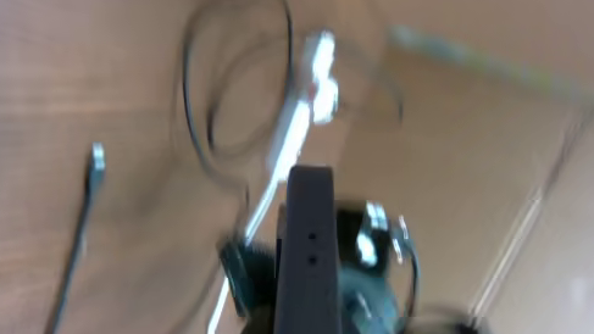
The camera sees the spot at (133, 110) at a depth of 31.7 centimetres.
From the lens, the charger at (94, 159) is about 29.6 centimetres away.
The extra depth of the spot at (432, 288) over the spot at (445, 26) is 15.0 centimetres.
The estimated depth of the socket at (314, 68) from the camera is 55.8 centimetres.
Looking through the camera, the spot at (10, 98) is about 22.6 centimetres away.
